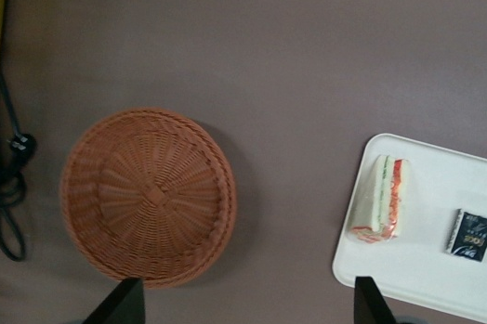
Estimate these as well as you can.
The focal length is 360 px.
### If a pan meant to centre the basket seen at (149, 193) went the right way but far too far, which edge of the view would the basket seen at (149, 193) drift toward, left or right? Format: JSON
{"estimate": "right"}

### Bucketing x into two bins where bin 0 is the right half, which does the basket seen at (149, 193) fall in, column 1 or column 0? Format: JSON
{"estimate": "column 1"}

